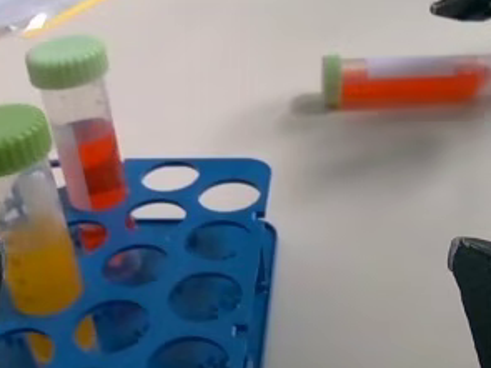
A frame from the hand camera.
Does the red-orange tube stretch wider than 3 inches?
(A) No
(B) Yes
A
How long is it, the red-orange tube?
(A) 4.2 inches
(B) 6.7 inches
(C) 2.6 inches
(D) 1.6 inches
A
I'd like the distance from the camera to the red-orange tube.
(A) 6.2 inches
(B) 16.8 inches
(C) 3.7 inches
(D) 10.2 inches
B
